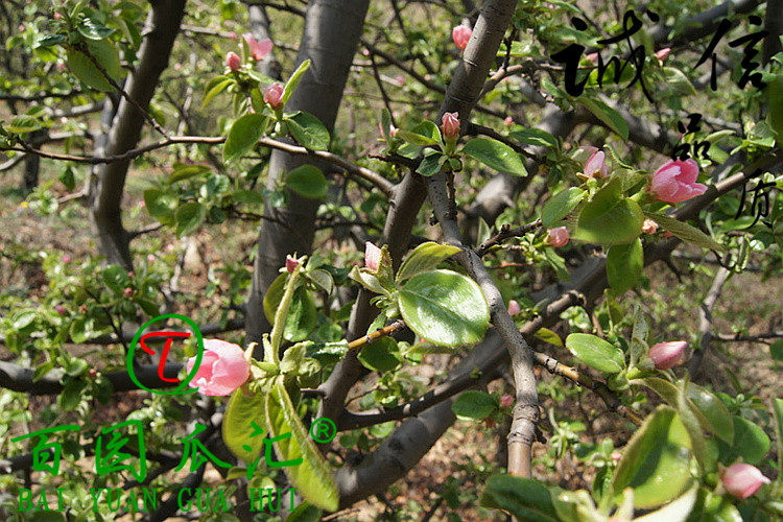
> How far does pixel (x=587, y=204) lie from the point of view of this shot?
30.1 cm
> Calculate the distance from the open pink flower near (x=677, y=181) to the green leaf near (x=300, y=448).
22.0 cm
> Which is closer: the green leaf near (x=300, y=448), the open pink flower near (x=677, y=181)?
The green leaf
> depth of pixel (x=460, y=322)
26.8 cm
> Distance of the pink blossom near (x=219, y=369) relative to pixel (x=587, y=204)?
18.9 cm
